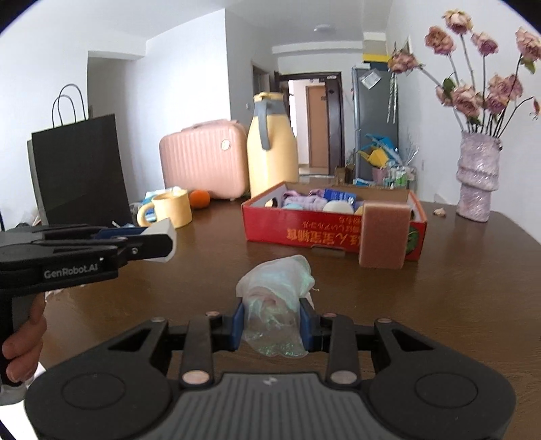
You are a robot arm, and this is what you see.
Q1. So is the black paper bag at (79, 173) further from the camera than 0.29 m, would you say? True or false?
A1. true

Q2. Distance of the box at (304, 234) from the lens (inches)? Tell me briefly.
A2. Measured from the camera, the box at (304, 234) is 16.7 in away.

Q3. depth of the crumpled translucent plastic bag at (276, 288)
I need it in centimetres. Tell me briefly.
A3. The z-distance from the camera to the crumpled translucent plastic bag at (276, 288) is 12.7 cm.

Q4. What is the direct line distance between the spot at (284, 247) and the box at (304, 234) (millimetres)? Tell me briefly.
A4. The estimated distance from the box at (304, 234) to the spot at (284, 247) is 45 mm.

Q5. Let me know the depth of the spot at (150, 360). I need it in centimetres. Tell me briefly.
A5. The spot at (150, 360) lies at roughly 6.0 cm from the camera.

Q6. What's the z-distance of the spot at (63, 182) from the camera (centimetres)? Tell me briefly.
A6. The range from the camera to the spot at (63, 182) is 42.9 cm.

